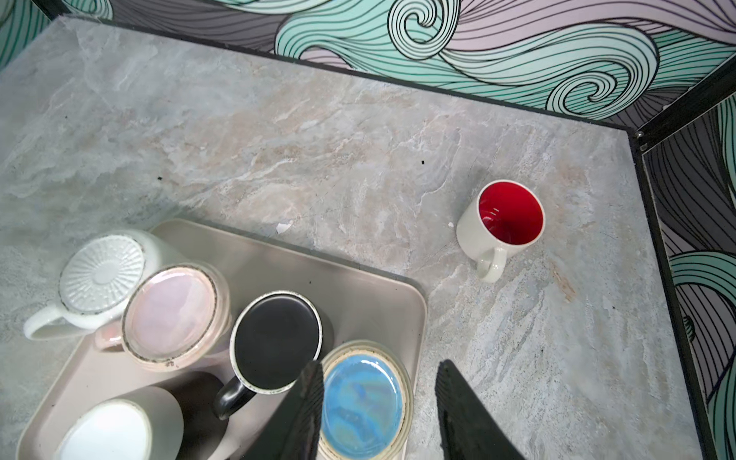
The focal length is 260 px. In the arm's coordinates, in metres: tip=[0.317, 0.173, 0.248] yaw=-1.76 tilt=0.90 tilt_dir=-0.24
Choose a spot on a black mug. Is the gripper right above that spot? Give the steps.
Black mug: at (279, 338)
Where the gripper would land: (365, 364)
Error right in the image ≈ -0.078 m
Error up in the image ≈ 0.018 m
Image right, in the arm's axes = (cos(yaw), sin(yaw)) = (cos(-1.76), sin(-1.76)) = (-0.188, -0.982)
Image up, in the arm's axes = (-sin(yaw), cos(yaw)) = (0.982, -0.188)
Move = error right × image right + error up × image up = -0.078 × (-0.188, -0.982) + 0.018 × (0.982, -0.188) = (0.032, 0.073) m
Goal = tip + move = (0.317, 0.173) + (0.032, 0.073) = (0.349, 0.246) m
Distance to move = √(0.032² + 0.073²) = 0.080 m
Lined up (within 0.02 m)? 0.080 ≥ 0.02, so no
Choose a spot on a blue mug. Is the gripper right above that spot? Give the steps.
Blue mug: at (362, 402)
Where the gripper would land: (365, 364)
Error right in the image ≈ -0.001 m
Error up in the image ≈ -0.025 m
Image right, in the arm's axes = (cos(yaw), sin(yaw)) = (cos(-1.76), sin(-1.76)) = (-0.188, -0.982)
Image up, in the arm's axes = (-sin(yaw), cos(yaw)) = (0.982, -0.188)
Move = error right × image right + error up × image up = -0.001 × (-0.188, -0.982) + (-0.025) × (0.982, -0.188) = (-0.024, 0.006) m
Goal = tip + move = (0.317, 0.173) + (-0.024, 0.006) = (0.293, 0.179) m
Distance to move = √((-0.024)² + 0.006²) = 0.025 m
Lined up (within 0.02 m)? 0.025 ≥ 0.02, so no
